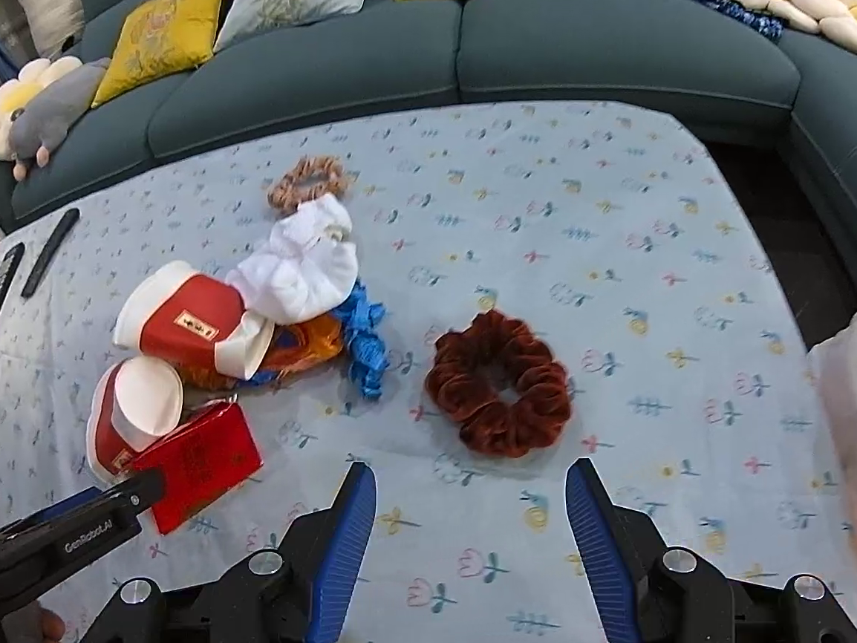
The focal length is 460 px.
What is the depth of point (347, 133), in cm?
43.2
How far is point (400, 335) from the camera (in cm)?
28.7
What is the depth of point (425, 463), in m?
0.24
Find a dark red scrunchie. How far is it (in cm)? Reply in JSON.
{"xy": [502, 429], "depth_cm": 22.4}
